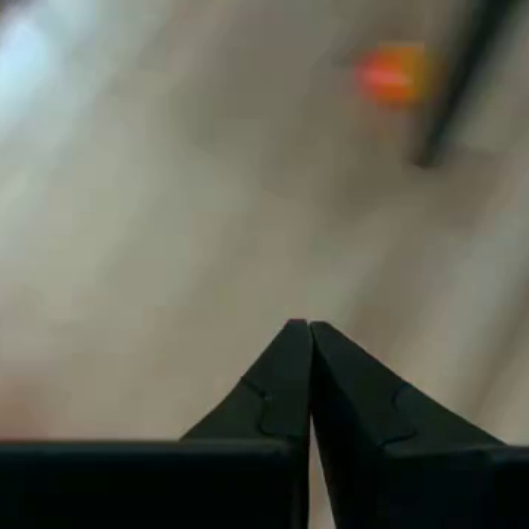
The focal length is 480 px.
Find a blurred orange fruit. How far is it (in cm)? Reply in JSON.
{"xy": [393, 74], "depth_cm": 26.3}
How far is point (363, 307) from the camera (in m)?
0.252
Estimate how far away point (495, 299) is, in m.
0.245
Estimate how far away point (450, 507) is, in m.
0.042
